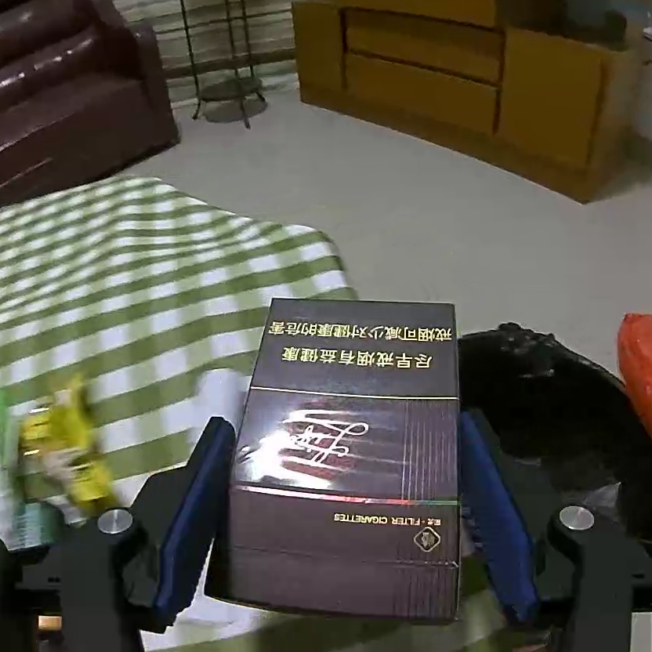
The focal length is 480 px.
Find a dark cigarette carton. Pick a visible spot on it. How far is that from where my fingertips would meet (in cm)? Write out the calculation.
Where the fingertips would meet: at (343, 431), depth ≈ 13.1 cm
Dark cigarette carton: at (349, 462), depth ≈ 10.2 cm
Ahead = object depth - fingertip depth = 10.2 - 13.1 = -2.9 cm
Right of the fingertips ≈ 0.1 cm
Down from the fingertips ≈ -0.1 cm
Total distance = √(ahead² + right² + down²) = √((-2.9)² + 0.1² + (-0.1)²) = 2.9 cm
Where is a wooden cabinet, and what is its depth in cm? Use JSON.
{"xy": [463, 55], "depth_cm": 135.9}
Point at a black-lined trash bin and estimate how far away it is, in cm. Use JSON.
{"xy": [557, 407], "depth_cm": 34.1}
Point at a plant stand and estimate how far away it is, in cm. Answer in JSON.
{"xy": [230, 89], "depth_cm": 200.8}
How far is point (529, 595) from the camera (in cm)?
6.1
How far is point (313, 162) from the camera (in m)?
1.629
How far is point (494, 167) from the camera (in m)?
1.542
